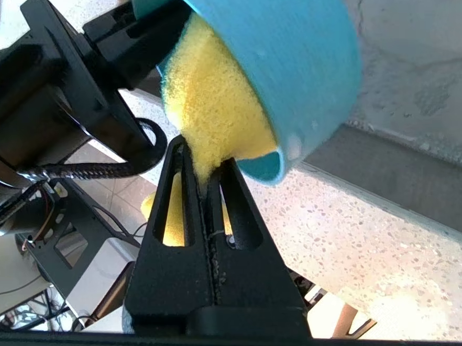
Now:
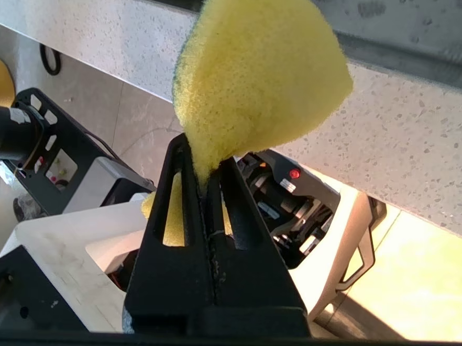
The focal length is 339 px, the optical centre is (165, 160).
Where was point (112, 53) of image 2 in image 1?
hidden
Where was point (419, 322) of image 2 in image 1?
out of view
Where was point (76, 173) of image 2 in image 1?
[87, 249]
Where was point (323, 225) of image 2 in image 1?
hidden
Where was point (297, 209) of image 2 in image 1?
hidden
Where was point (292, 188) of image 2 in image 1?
hidden
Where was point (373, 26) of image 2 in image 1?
[381, 120]
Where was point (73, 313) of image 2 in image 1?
out of view
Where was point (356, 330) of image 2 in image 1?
out of view
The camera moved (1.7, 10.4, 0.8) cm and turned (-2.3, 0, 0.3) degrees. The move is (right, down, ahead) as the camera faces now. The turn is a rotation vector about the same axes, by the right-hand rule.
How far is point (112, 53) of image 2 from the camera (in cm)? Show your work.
In image 1: hidden, so can't triangulate
Depth ~ 44.7 cm
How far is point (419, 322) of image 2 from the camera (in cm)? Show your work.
In image 1: out of view, so can't triangulate
Depth ~ 105.7 cm
